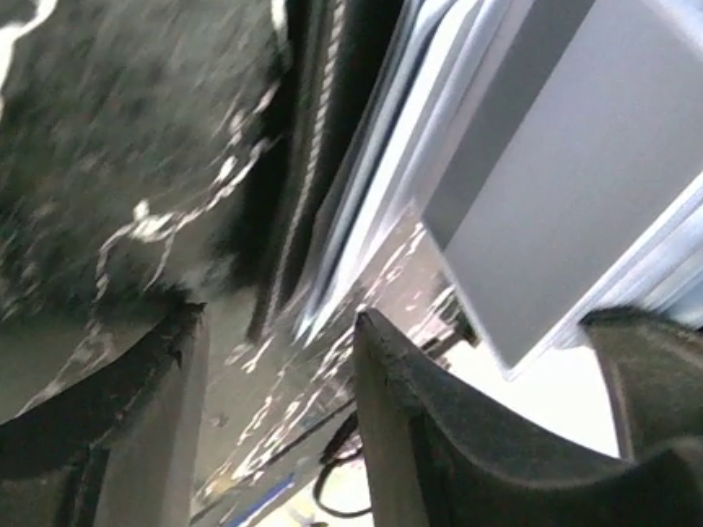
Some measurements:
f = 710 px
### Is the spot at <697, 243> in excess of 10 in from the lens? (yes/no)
No.

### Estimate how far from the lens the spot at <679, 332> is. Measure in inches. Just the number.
6.6

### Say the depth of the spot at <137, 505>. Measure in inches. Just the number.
3.4

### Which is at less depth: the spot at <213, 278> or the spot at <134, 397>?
spot at <134, 397>

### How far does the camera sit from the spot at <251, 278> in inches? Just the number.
6.4

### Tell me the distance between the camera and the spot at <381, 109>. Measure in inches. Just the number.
4.9

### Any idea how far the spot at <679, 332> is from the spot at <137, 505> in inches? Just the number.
5.1

